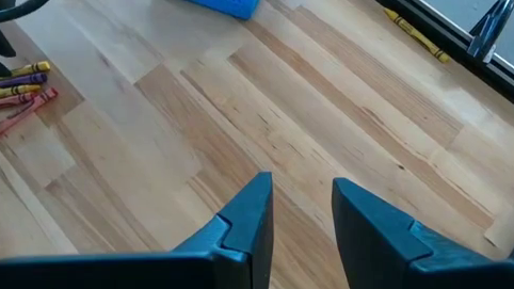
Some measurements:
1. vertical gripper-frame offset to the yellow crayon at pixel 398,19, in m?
up 0.035 m
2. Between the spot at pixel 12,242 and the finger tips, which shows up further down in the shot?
the spot at pixel 12,242
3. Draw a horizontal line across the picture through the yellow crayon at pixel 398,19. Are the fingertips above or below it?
below
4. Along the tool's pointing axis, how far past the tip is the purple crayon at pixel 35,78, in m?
approximately 0.250 m
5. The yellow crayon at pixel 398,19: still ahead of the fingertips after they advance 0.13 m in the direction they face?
yes
